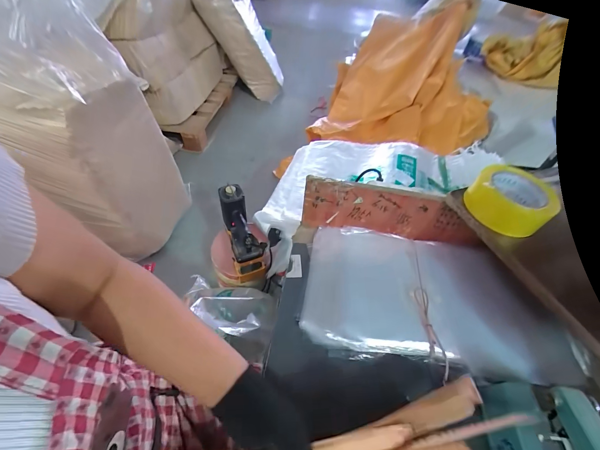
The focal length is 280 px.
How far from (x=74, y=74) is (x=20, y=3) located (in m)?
0.156

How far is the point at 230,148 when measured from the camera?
1.405 metres

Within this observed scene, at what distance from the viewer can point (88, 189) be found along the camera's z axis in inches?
30.90

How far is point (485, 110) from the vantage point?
1.277 meters

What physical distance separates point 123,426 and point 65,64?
2.942ft

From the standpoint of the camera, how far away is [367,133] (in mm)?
1230

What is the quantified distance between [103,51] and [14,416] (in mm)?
968

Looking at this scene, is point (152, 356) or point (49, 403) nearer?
point (49, 403)

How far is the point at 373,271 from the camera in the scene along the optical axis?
0.474 m

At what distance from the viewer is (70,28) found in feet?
2.389

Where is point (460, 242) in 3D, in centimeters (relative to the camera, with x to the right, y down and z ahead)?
(30.3, 3.2, 52.3)

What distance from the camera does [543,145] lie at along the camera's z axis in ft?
4.172

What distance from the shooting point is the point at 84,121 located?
739 mm

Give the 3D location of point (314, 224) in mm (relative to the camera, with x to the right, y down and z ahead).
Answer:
(29, -2, 570)

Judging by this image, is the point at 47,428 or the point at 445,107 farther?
the point at 445,107

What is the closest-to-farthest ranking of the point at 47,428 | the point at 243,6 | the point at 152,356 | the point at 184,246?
the point at 47,428 < the point at 152,356 < the point at 184,246 < the point at 243,6

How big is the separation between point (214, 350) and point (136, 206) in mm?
789

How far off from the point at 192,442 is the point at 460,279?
48.8cm

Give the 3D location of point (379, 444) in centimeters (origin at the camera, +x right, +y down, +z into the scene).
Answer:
(8.2, 22.6, 28.6)

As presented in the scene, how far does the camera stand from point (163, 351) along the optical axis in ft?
1.002

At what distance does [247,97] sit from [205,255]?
45.13 inches

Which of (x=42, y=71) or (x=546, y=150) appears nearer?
(x=42, y=71)

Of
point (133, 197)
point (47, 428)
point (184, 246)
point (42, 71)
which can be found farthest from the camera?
point (184, 246)
